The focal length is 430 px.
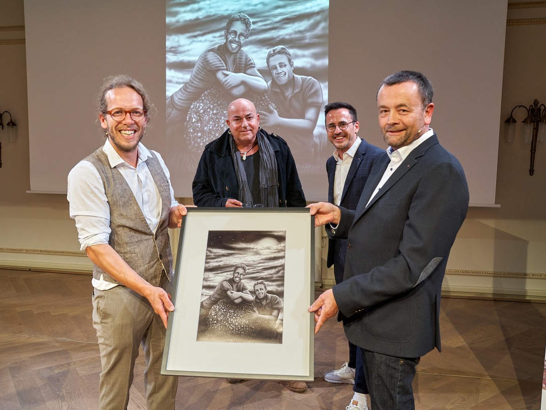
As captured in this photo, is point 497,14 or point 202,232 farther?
point 497,14

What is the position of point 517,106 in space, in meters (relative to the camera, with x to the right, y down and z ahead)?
(2.66, -1.07, 4.74)

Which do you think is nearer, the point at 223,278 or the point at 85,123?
the point at 223,278

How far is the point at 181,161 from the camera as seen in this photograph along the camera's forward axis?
202 inches

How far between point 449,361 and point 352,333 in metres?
2.23

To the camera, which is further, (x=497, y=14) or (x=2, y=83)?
(x=2, y=83)

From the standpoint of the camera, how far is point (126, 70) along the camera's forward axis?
17.2ft

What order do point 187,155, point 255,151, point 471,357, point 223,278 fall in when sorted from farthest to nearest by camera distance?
point 187,155, point 471,357, point 255,151, point 223,278

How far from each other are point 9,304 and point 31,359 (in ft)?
5.04

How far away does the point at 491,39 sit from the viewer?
435 cm

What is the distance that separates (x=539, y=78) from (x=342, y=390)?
3.94 metres

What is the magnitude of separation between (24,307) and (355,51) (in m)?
4.45

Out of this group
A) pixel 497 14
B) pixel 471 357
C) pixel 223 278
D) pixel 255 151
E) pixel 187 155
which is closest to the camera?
pixel 223 278

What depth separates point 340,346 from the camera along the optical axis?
12.2ft

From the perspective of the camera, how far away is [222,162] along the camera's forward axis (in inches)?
113

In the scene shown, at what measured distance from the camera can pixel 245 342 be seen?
1541mm

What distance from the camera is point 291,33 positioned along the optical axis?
15.6 feet

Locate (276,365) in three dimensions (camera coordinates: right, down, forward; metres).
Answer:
(0.01, 0.55, 1.49)

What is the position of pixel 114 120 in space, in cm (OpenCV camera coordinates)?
(-64, -34, 175)

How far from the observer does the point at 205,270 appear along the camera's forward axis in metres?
1.68

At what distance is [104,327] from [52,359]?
2.05 metres

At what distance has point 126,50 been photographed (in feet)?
17.0

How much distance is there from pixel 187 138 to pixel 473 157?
10.4 ft
